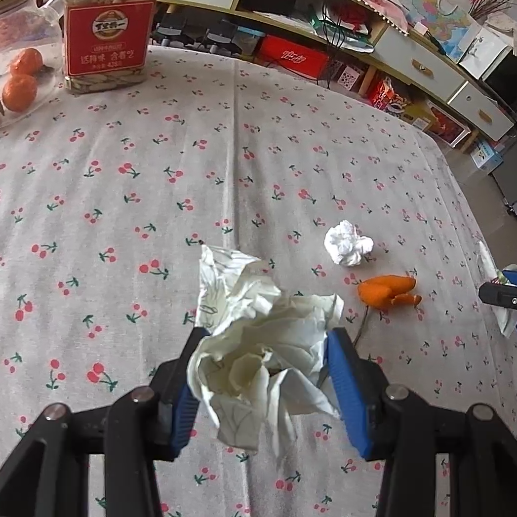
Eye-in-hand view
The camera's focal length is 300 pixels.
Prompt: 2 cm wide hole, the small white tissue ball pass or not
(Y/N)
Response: N

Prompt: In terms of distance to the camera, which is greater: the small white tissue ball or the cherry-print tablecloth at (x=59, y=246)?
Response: small white tissue ball

